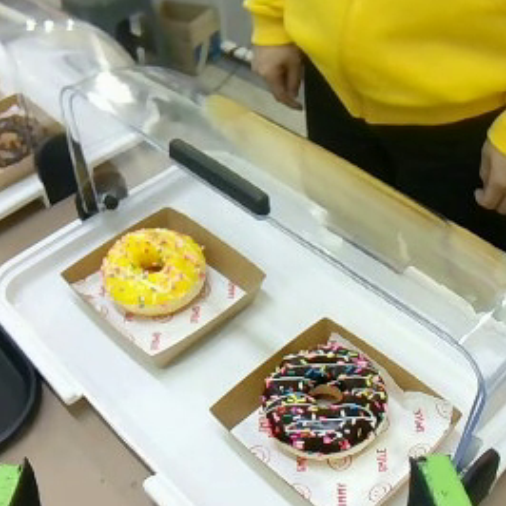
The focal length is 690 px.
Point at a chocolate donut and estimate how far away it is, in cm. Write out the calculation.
Location: (324, 396)
Endpoints: (267, 419), (383, 383)
Size in pixels = sqrt((383 - 267)^2 + (419 - 383)^2) = 121 px
Actual size ≈ 9.0 cm
Depth = focal length * actual size / size in pixels = 690 * 9.0 / 121 = 51.3 cm
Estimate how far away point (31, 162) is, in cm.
75.6
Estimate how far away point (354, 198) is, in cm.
43.8
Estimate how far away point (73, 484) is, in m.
0.496
